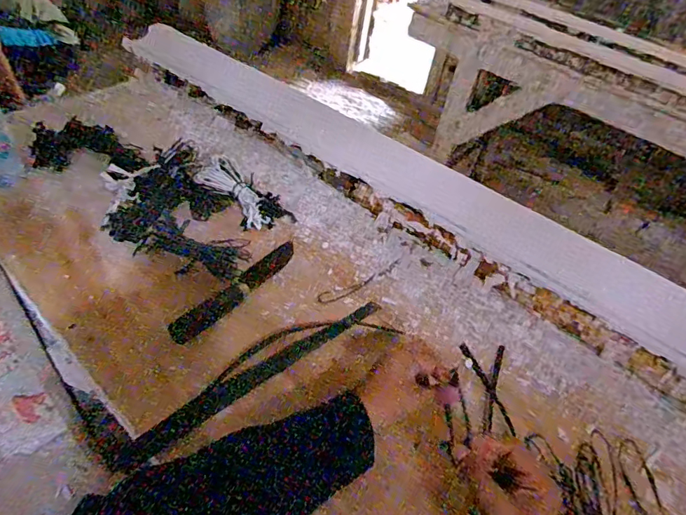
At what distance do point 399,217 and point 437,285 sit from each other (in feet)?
0.391

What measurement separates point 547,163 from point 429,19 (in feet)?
1.905

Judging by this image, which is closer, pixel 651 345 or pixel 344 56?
pixel 651 345

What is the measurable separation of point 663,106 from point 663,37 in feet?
2.752

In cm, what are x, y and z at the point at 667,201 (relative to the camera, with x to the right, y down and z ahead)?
(84.6, -14.8, 127.3)

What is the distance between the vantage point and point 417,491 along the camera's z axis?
0.440 metres

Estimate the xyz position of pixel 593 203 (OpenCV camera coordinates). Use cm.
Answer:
(73.7, -15.9, 142.3)

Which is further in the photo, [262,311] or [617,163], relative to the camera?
[617,163]

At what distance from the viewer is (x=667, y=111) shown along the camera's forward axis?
1.206 metres

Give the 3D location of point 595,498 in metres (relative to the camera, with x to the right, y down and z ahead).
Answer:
(0.241, 0.232, 0.461)

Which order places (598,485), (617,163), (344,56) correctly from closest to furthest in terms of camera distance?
(598,485) → (617,163) → (344,56)

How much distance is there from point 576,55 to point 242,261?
44.05 inches

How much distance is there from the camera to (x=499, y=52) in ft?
4.493

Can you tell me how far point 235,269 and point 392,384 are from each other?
240 mm

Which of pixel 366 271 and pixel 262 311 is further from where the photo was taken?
pixel 366 271

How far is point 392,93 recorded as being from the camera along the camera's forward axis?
2.611m

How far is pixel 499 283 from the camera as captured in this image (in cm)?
62.6

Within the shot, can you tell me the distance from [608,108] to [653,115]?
0.102 m

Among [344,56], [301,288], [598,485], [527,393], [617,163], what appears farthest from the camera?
[344,56]

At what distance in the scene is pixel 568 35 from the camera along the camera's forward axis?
138.6cm

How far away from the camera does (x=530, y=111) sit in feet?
4.637

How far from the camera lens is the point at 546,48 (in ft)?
4.265

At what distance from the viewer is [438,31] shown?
4.815 feet
